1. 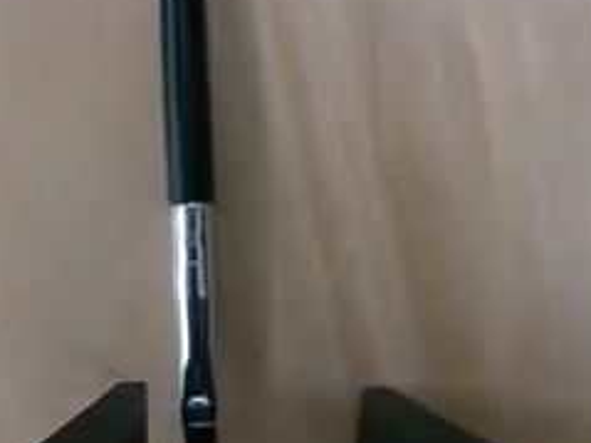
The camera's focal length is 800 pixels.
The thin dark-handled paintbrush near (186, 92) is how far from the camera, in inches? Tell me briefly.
4.1 in, roughly.

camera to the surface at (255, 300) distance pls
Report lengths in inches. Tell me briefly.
Estimated at 4.1 in.

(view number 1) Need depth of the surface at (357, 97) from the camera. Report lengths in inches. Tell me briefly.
Somewhere near 4.1 in.

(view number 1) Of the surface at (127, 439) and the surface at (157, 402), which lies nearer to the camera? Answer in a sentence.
The surface at (127, 439) is closer to the camera.

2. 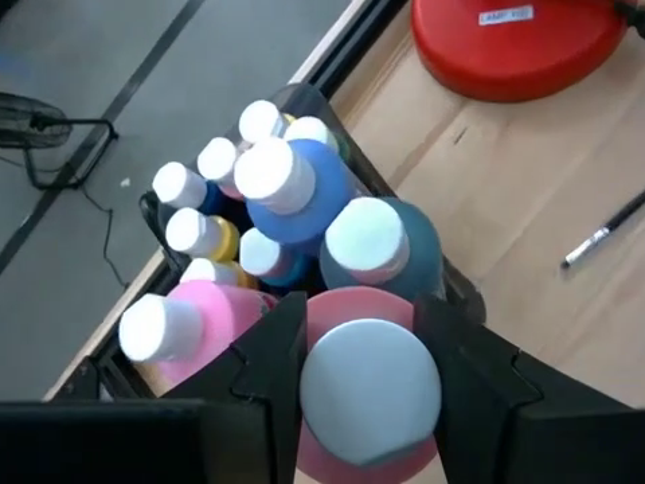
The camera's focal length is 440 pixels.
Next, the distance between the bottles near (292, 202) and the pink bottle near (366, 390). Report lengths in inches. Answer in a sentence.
The distance is about 4.3 in.

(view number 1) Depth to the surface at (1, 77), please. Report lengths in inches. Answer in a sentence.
The camera is 4.3 in from the surface at (1, 77).

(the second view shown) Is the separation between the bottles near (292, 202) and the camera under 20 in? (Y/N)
Y.

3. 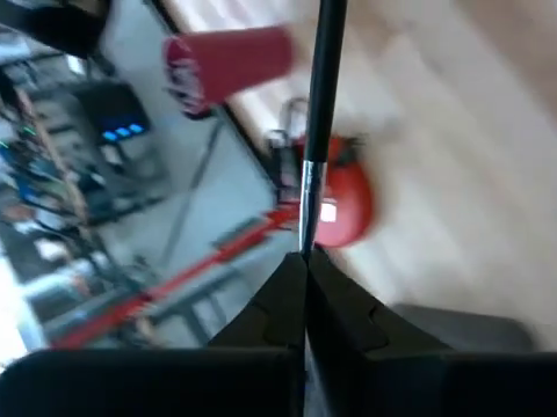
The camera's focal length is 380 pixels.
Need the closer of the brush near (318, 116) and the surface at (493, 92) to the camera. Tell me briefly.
Closer: the brush near (318, 116)

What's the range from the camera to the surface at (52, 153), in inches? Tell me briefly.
Close to 125.7 in.

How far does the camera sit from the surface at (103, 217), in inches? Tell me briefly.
Roughly 138.5 in.

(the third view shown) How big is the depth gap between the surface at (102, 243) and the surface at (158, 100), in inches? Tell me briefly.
Roughly 22.3 in.

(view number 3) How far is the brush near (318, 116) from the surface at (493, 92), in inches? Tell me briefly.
9.4 in

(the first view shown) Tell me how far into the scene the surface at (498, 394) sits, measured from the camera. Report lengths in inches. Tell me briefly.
Close to 4.0 in.

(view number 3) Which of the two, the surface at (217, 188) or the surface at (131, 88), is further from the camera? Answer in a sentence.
The more distant is the surface at (131, 88).

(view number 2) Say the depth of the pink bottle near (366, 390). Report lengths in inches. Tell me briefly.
Looks like 3.2 in.

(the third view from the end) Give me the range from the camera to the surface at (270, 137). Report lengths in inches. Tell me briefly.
4.1 in, roughly.

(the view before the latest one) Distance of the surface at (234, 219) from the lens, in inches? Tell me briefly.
Approximately 11.2 in.

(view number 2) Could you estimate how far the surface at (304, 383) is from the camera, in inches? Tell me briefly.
About 3.2 in from the camera.

